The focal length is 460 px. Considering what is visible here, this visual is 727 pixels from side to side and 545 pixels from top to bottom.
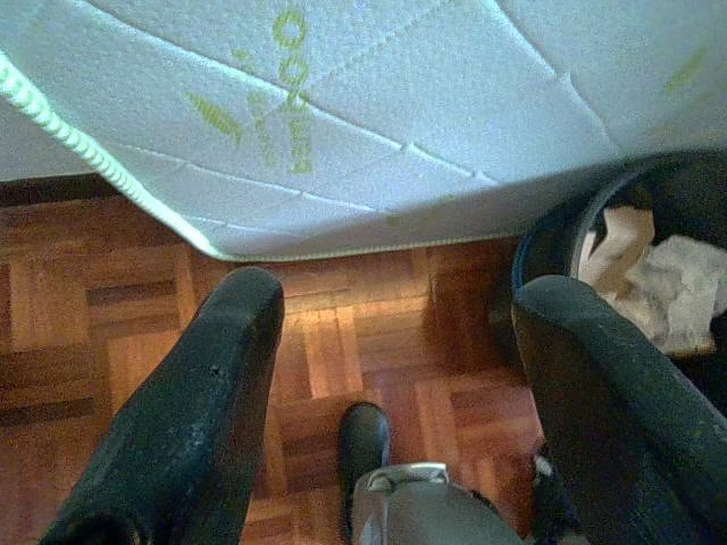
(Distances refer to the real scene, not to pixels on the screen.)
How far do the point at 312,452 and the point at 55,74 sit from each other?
562mm

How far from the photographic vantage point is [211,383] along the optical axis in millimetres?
63

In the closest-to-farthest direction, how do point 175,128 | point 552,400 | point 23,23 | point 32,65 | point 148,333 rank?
point 552,400 < point 23,23 < point 32,65 < point 175,128 < point 148,333

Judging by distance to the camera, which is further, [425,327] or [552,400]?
[425,327]

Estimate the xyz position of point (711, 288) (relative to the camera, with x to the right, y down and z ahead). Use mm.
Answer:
(399, 17, 521)

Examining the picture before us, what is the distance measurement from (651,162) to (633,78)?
17.7cm

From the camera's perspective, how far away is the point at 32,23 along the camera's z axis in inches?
6.84

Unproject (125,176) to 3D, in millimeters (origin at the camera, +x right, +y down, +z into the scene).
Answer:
(-164, -67, 313)

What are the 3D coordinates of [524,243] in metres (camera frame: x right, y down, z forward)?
(0.180, -0.035, 0.518)

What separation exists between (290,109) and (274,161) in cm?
7.1

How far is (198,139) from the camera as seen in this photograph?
276 millimetres

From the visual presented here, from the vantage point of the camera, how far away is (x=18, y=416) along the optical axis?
0.619 metres

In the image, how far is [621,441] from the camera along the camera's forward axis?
6.5 centimetres

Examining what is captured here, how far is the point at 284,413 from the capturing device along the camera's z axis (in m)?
0.648

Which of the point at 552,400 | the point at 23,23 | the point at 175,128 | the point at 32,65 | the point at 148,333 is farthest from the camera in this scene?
the point at 148,333

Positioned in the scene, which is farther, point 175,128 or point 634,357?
point 175,128

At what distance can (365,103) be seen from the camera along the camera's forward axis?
0.261m

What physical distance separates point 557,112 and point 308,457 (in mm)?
539

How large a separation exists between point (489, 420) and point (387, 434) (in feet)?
0.511

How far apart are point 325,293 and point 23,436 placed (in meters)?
0.448

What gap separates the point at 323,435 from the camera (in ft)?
2.131

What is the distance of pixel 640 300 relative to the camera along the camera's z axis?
0.555 metres

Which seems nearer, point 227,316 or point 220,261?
point 227,316
